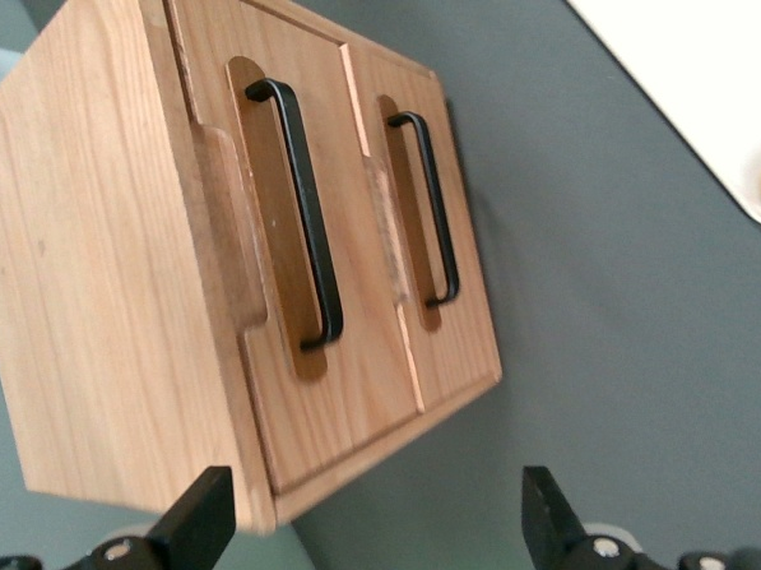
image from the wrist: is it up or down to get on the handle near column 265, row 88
up
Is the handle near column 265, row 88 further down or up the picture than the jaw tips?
up
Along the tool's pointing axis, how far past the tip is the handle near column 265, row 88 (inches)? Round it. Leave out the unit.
6
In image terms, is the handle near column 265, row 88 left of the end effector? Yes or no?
yes
